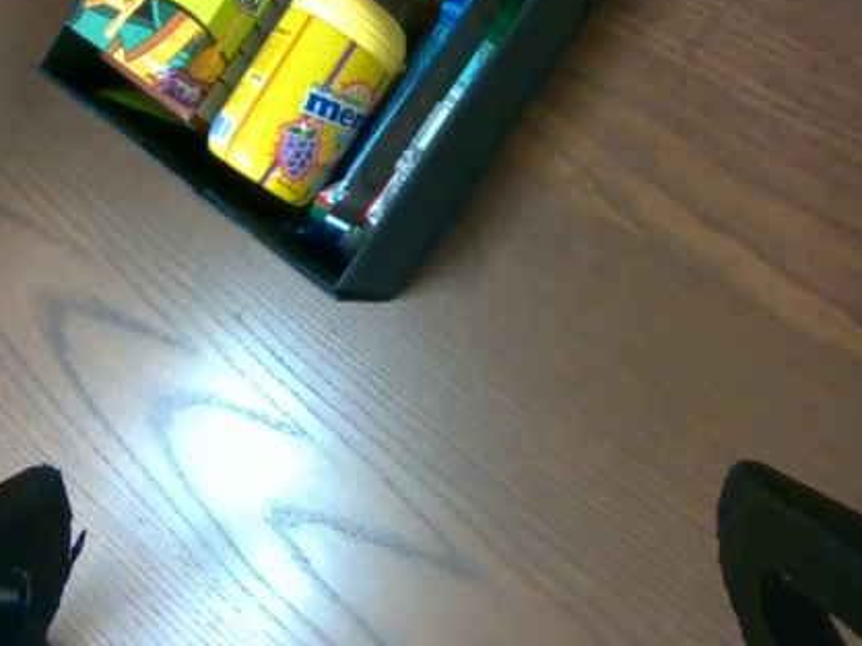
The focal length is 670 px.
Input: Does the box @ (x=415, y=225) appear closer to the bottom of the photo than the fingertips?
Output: no
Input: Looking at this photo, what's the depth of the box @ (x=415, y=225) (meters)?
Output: about 0.306 meters
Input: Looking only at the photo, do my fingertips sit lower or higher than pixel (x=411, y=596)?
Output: higher
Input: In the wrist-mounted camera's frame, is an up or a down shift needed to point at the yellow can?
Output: up
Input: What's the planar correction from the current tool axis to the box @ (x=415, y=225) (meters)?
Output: 0.013 meters right, 0.037 meters down
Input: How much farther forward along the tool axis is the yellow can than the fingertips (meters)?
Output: about 0.221 meters
